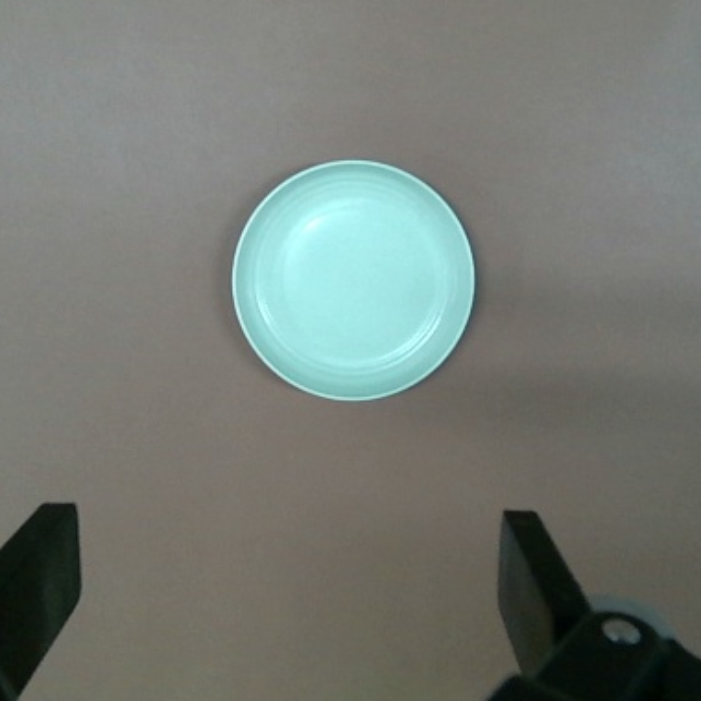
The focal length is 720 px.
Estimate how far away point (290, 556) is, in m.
0.643
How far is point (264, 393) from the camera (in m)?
0.626
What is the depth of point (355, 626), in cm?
65.0
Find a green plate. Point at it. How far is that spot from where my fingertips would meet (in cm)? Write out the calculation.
Where the fingertips would meet: pixel (291, 545), depth ≈ 16.4 cm
Green plate: pixel (353, 268), depth ≈ 61.0 cm
Forward = object depth − fingertip depth = 61.0 − 16.4 = 44.6 cm
Right of the fingertips ≈ 2.5 cm
Down from the fingertips ≈ -6.8 cm
Distance = √(forward² + right² + down²) = √(44.6² + 2.5² + (-6.8)²) = 45.2 cm
